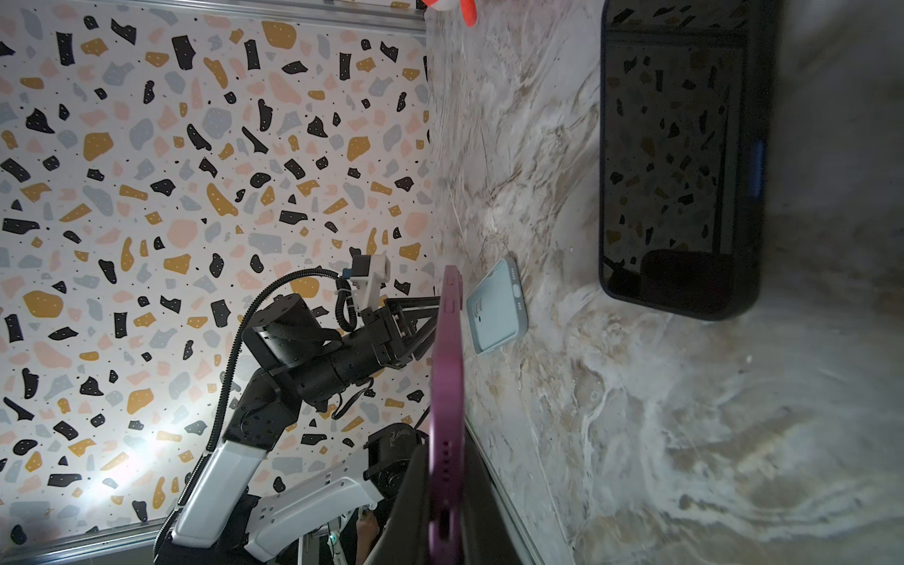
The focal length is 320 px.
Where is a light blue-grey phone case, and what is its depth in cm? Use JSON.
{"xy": [497, 312], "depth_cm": 35.8}
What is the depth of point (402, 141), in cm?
74.3
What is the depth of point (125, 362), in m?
0.682
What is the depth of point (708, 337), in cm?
13.4
